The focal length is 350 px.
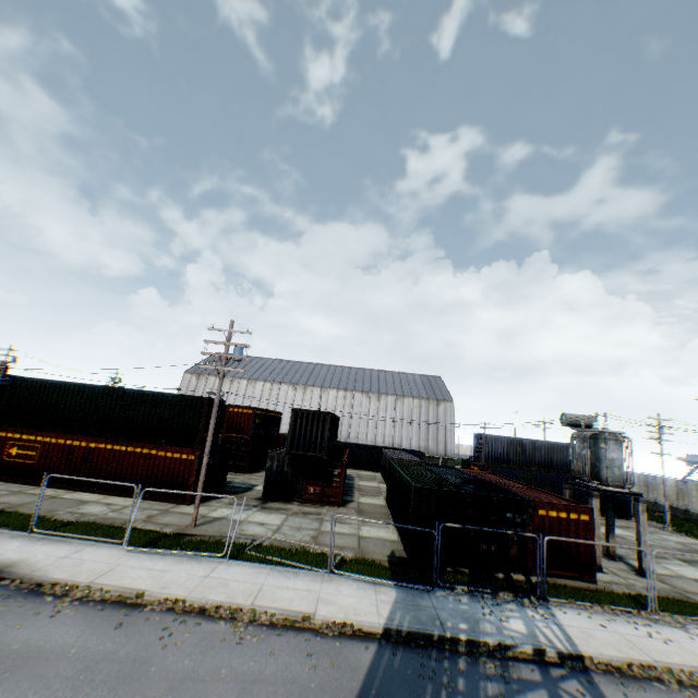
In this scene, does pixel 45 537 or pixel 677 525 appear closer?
pixel 45 537

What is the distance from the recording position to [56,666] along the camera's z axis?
7191 millimetres

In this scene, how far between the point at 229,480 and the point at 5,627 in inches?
789

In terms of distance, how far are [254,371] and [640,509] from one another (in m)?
58.3

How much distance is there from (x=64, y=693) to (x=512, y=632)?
10838 millimetres

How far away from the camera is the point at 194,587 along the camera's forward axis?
1061 cm

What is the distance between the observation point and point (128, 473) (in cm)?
1978

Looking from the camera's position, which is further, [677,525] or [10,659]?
[677,525]

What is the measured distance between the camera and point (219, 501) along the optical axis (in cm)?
2106

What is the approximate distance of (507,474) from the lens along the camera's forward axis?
3133 cm

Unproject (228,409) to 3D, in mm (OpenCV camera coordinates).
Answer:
(-11190, 5620, 32406)

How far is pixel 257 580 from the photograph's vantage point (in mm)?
11492

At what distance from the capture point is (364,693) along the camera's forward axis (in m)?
7.43

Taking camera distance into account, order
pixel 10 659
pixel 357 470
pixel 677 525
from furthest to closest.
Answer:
1. pixel 357 470
2. pixel 677 525
3. pixel 10 659

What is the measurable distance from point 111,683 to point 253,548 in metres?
7.42

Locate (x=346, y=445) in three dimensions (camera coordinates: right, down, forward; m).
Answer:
(-0.35, 12.27, 44.38)

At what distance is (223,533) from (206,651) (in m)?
7.80

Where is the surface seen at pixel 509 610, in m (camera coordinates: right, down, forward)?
(5.20, 8.45, 11.29)

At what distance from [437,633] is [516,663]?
1.99 metres

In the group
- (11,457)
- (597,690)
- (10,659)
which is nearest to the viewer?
(10,659)

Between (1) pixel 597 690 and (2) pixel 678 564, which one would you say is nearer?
(1) pixel 597 690

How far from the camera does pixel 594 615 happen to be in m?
11.7

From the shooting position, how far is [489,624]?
34.1ft
